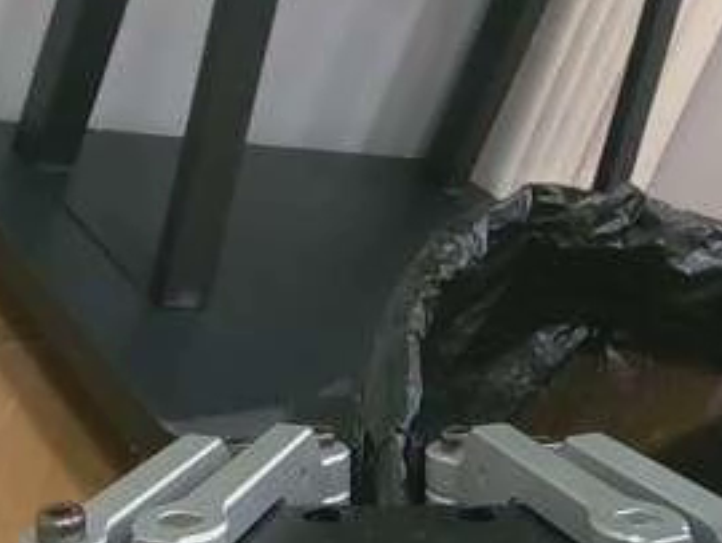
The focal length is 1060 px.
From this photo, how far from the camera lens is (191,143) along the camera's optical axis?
69.8 centimetres

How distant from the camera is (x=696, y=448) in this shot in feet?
0.934

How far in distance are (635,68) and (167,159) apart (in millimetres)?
468

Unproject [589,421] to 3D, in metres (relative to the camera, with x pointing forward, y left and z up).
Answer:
(0.282, -0.059, -0.039)

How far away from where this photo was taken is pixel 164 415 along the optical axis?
2.028ft

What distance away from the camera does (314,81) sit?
119.0 cm

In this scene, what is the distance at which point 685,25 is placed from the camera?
137.1cm

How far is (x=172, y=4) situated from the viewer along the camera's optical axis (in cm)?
99.5

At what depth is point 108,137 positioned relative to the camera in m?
0.966

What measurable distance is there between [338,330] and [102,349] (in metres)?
0.215

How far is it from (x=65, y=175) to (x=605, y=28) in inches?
27.46

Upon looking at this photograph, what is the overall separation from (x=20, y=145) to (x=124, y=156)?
0.118m

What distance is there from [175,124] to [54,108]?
0.858ft

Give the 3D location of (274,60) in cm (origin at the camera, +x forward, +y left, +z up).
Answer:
(112.6, 9.5, 22.9)

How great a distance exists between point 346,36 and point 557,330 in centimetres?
95.6

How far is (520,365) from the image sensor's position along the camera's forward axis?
273mm

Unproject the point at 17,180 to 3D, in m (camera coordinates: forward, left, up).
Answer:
(0.806, 0.267, 0.071)

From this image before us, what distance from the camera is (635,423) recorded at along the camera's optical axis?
0.284 metres
